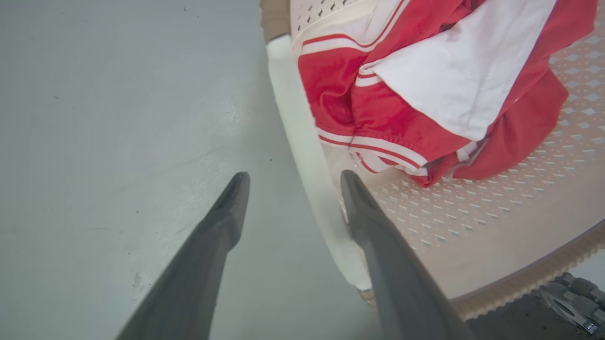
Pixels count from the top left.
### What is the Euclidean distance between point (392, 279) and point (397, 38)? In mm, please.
approximately 217 millimetres

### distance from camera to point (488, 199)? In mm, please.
approximately 221 millimetres

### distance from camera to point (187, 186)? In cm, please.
approximately 26.2 centimetres

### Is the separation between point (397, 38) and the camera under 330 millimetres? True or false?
true

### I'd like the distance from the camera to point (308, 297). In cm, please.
approximately 32.5 centimetres

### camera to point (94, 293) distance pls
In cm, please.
approximately 28.4 centimetres

